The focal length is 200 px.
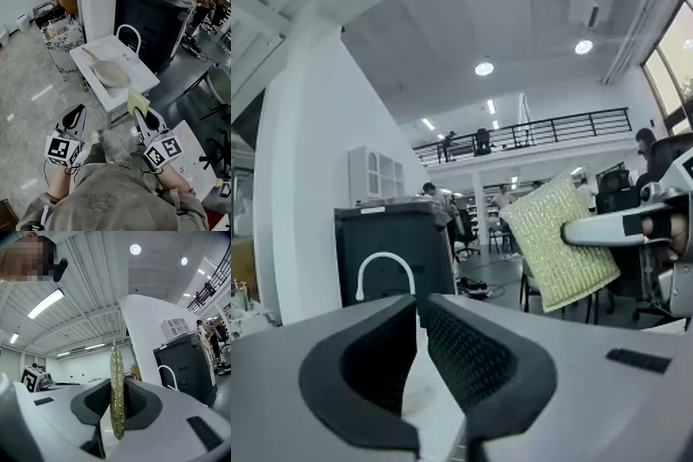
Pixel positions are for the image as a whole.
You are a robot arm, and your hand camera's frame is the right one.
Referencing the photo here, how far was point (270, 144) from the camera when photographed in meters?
1.186

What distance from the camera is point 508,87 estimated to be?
5790mm

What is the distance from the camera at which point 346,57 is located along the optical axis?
2.024 metres

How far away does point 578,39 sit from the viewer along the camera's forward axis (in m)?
3.985

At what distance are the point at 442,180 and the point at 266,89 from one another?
18.221 ft

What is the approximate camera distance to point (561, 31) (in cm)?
376.1

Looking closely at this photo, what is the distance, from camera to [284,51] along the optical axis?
0.830 m

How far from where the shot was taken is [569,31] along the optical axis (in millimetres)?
3739

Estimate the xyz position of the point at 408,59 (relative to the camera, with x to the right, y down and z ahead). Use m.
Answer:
(-1.252, -4.545, 4.156)

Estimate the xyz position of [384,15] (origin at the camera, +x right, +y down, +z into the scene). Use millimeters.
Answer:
(-1465, -4659, 2729)

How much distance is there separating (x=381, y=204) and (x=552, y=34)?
650.6 cm

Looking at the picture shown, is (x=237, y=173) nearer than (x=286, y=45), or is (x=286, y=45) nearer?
(x=286, y=45)

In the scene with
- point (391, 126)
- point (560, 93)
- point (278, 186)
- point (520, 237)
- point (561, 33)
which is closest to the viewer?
point (520, 237)

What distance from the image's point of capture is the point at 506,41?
161.01 inches

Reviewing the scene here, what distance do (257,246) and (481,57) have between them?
6.491 meters

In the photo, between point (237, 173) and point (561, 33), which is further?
point (561, 33)

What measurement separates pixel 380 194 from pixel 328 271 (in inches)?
69.99
